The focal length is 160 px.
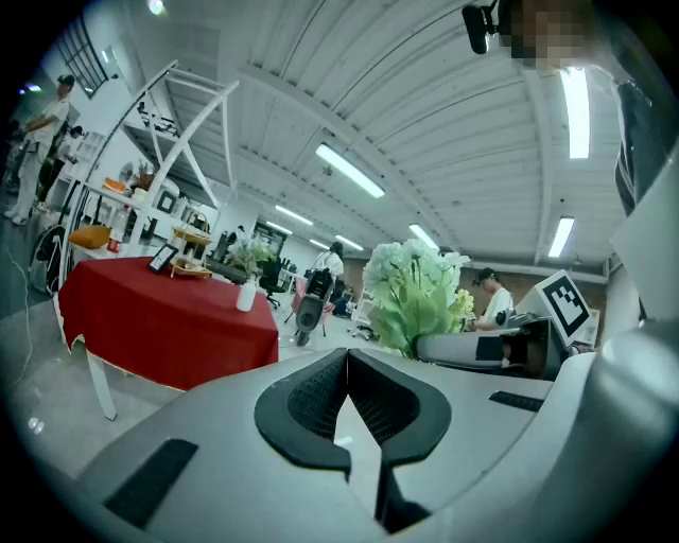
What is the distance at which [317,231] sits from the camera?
5.150m

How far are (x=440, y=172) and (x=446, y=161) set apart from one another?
0.710 ft

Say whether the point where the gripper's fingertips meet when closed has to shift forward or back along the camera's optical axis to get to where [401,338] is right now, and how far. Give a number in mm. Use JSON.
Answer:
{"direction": "forward", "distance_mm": 37}

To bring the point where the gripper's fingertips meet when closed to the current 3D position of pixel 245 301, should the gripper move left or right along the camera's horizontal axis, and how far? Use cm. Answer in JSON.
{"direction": "left", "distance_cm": 40.9}

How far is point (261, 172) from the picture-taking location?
10.659 ft

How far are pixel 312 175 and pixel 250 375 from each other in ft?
11.991

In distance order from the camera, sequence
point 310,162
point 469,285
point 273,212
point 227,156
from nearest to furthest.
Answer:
point 227,156, point 310,162, point 469,285, point 273,212

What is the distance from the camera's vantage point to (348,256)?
212.71 inches

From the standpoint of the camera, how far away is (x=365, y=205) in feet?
11.698

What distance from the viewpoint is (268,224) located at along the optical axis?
5.012m

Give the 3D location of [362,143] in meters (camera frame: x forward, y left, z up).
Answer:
(1.769, -0.238, 1.680)

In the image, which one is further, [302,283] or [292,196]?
[292,196]

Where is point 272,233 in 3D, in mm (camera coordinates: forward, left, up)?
(5149, 2469, 1294)

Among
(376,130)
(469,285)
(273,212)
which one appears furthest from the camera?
(273,212)

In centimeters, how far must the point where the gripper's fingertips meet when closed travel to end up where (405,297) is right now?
8.0

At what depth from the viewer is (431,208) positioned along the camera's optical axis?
2.759 meters

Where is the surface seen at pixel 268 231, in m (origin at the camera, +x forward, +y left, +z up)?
(5.086, 2.562, 1.358)

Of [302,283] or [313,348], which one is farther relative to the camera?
[302,283]

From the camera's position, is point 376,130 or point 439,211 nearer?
point 376,130

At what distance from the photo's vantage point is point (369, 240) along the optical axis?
5200 mm

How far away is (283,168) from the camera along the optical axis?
2.999m

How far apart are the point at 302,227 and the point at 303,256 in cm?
107.0

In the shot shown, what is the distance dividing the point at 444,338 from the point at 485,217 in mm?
3448

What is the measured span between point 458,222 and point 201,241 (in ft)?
12.613

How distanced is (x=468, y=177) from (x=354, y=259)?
153.26 inches

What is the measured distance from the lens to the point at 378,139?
1.737 metres

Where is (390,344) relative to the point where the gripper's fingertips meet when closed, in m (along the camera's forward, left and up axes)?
(0.047, -0.041, -0.023)
